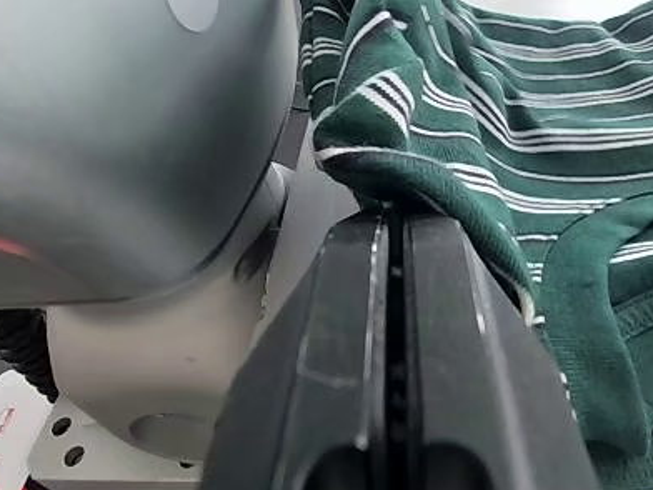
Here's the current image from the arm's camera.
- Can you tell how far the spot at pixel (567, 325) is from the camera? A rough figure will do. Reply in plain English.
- 164 millimetres or so.
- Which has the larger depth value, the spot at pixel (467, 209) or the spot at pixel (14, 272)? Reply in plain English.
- The more distant is the spot at pixel (14, 272).
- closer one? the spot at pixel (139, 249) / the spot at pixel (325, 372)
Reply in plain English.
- The spot at pixel (325, 372), by the look of it.
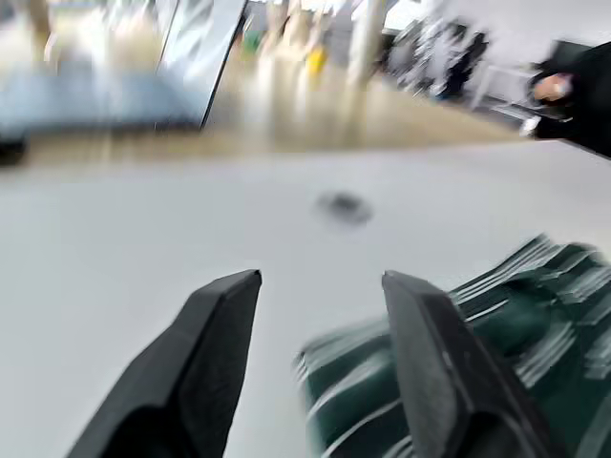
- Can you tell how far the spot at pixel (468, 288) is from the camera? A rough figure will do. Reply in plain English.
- 220 millimetres or so.
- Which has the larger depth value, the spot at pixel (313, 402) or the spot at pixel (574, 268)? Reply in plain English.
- The more distant is the spot at pixel (574, 268).
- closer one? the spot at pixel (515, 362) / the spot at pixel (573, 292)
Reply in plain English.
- The spot at pixel (515, 362), by the look of it.
